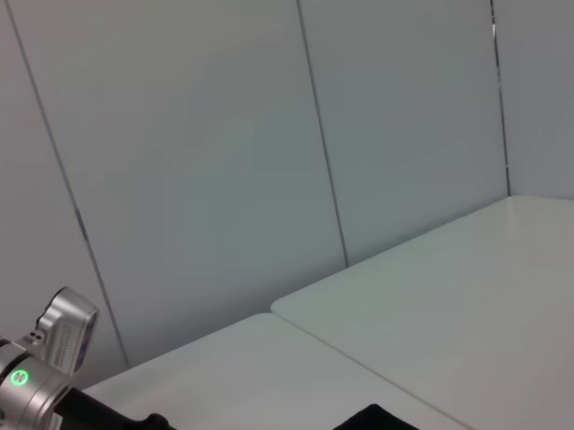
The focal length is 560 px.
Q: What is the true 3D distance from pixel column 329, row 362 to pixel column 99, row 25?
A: approx. 52.8 cm
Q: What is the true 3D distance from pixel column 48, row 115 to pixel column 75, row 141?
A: approx. 4.7 cm
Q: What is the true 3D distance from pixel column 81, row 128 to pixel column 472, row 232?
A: approx. 66.3 cm
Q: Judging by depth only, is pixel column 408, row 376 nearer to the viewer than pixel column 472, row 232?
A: yes
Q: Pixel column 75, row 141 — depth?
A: approx. 77.3 cm
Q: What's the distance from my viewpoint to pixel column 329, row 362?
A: approx. 69.5 cm
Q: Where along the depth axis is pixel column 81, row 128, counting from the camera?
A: approx. 77.3 cm
